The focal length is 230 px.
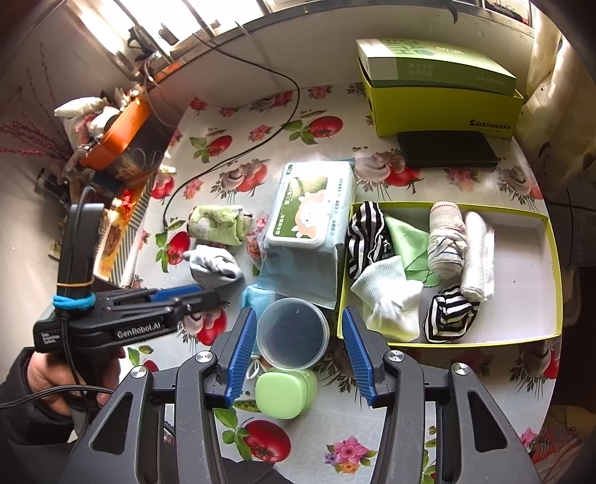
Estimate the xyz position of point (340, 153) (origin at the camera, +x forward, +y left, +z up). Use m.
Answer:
(0.339, -0.069, 0.160)

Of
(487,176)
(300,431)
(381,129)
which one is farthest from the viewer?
(381,129)

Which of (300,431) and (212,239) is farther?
(212,239)

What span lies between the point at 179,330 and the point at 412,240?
0.36 meters

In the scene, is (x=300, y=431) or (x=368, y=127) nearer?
(x=300, y=431)

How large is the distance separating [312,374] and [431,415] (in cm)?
14.8

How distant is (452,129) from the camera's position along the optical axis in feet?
0.90

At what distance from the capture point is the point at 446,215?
7.95 inches

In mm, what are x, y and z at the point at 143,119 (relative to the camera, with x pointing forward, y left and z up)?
(456, 436, 377)

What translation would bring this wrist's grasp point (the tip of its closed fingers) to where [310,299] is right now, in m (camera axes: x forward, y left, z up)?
(0.114, -0.012, -0.013)

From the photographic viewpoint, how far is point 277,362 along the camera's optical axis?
0.20m

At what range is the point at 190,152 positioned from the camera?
0.48m

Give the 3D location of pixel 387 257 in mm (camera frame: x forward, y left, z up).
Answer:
(233, -97, -4)

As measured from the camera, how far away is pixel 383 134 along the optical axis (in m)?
0.32

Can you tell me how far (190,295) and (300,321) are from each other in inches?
4.11

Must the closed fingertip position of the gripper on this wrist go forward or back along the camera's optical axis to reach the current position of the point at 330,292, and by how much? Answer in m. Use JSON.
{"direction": "forward", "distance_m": 0.104}

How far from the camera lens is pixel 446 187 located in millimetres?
258

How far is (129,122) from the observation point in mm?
413

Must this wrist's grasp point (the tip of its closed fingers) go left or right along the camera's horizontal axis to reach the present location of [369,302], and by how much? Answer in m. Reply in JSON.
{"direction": "right", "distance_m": 0.069}

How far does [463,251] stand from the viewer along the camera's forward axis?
0.621 ft

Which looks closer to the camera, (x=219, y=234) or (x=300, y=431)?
(x=300, y=431)

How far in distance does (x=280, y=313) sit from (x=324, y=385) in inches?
4.14

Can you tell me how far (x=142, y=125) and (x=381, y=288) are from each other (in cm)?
71.1

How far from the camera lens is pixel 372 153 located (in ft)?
1.05

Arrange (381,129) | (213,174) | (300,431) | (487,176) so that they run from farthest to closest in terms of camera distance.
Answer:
(213,174) → (381,129) → (487,176) → (300,431)

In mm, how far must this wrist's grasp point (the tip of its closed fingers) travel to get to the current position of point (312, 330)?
80

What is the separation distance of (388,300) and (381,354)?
13.3 centimetres
